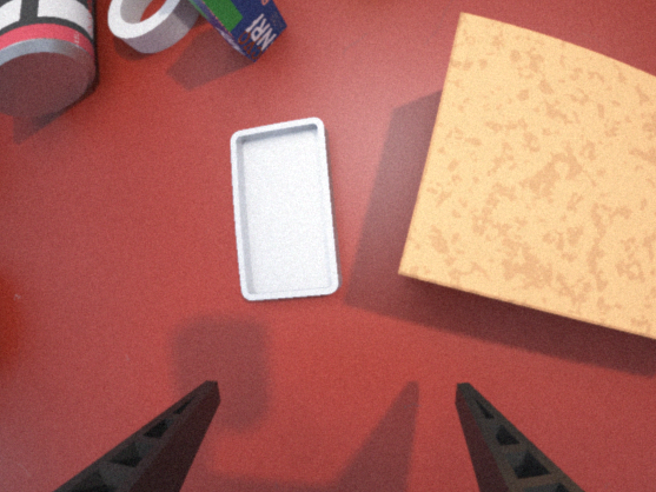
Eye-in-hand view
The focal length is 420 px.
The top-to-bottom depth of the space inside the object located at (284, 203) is 0.3 inches.
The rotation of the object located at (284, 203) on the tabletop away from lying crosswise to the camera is 84°.
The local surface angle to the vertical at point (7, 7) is 74°.
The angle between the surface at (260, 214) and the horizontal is 0°.
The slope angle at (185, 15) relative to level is 90°.
